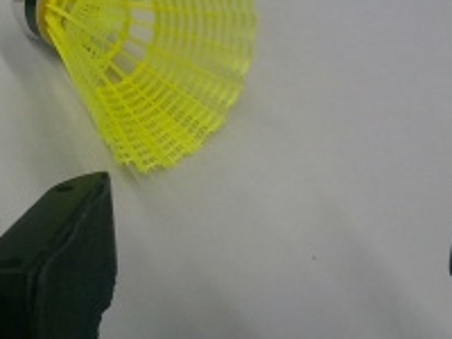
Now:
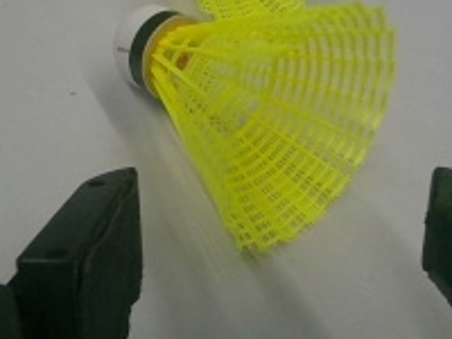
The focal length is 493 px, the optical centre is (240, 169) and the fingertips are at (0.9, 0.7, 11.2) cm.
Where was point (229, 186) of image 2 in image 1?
[116, 121]
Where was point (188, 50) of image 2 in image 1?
out of view
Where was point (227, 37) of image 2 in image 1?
out of view
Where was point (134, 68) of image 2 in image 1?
[29, 16]
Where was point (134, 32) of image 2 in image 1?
out of view
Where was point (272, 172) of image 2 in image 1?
[156, 112]
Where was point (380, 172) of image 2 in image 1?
[250, 112]
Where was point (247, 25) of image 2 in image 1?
out of view
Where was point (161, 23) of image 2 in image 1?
out of view
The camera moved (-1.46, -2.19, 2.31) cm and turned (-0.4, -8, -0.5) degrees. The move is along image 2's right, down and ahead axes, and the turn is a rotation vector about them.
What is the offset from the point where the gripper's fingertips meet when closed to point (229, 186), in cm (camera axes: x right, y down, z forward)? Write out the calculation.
In image 1: (116, 121)
Lens distortion: small
Corrected for the turn = (116, 121) rotated by (0.4, 8, 0.5) degrees = (188, 118)
Disparity in y = 118 − 186 = -68 px
Pixels from centre = 118 − 169 = -51 px
Depth = (focal length × move down − pixels from centre × move ahead) ÷ disparity = (493 × (-2.19) − (-51) × 2.31) ÷ (-68) = (-1079.67 − (-117.81)) ÷ (-68) = -961.86 ÷ (-68) = 14.1 cm
Right of the camera = (x − centre x) × depth ÷ focal length = (229 − 240) × 14.1 ÷ 493 = -0.3 cm
Down from the camera = (y − centre y) × depth ÷ focal length = (186 − 169) × 14.1 ÷ 493 = 0.5 cm
From the fingertips = (right, down, depth) − fingertips = (-0.3, 0.5, 14.1) − (0.9, 0.7, 11.2) = (-1.2, -0.2, 2.9) cm
Is that point where the fingertips would close? no
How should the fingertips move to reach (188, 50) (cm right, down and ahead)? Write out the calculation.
In image 1: out of view, so can't triangulate
Estimated depth ≈ 13.0 cm
Right of the camera = (x − centre x) × depth ÷ focal length = (188 − 240) × 13.0 ÷ 493 = -1.4 cm
Down from the camera = (y − centre y) × depth ÷ focal length = (50 − 169) × 13.0 ÷ 493 = -3.1 cm
From the fingertips = (right, down, depth) − fingertips = (-1.4, -3.1, 13.0) − (0.9, 0.7, 11.2) = (-2.3, -3.8, 1.8) cm
Is that point where the fingertips would close? no
